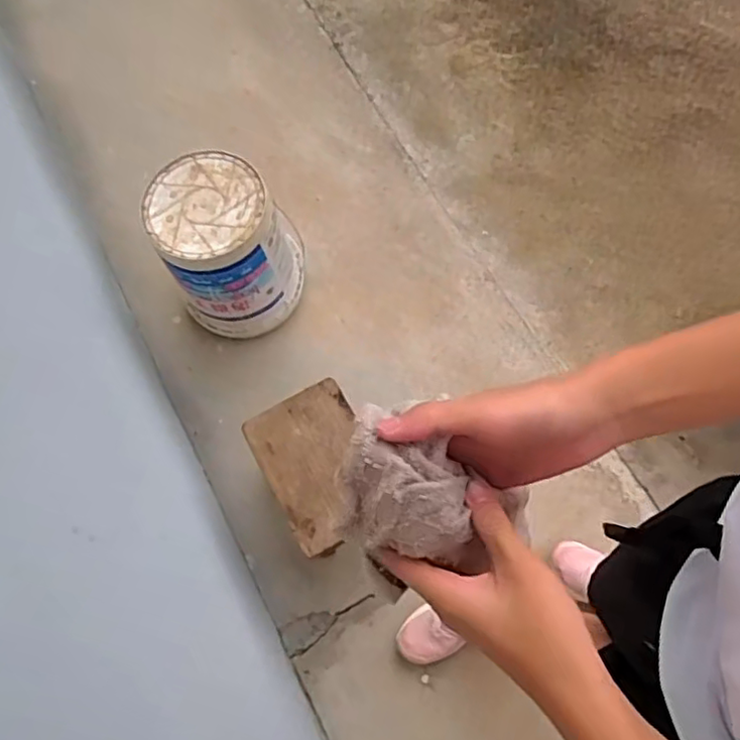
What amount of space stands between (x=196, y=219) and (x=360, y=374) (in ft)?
1.653

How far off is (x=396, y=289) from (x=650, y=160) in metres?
0.768

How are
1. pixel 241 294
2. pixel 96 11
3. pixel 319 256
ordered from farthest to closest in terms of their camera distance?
pixel 96 11 → pixel 319 256 → pixel 241 294

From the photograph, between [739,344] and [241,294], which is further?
[241,294]

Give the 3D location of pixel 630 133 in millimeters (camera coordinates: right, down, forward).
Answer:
(695, -630, 1683)

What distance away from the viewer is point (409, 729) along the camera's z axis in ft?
4.130

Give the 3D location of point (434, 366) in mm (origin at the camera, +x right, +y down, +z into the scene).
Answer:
(149, -8, 1472)

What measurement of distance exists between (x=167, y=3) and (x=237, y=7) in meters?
0.191

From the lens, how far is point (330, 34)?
5.744ft

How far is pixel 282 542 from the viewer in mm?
1445

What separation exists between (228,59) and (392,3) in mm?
484

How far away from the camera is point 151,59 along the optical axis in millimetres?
1722

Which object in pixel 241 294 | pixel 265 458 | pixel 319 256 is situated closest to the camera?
pixel 265 458

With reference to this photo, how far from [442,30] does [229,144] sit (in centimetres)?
66.9

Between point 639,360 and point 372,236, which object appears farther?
point 372,236

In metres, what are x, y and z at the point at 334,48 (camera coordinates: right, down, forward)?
(-0.099, -0.885, 1.740)

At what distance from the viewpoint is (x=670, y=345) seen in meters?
0.353

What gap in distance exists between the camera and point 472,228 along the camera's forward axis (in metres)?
1.602

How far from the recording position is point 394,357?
1.480 metres

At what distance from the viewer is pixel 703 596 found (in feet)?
1.438

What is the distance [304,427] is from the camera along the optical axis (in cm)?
120.6

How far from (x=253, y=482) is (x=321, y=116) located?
0.972m
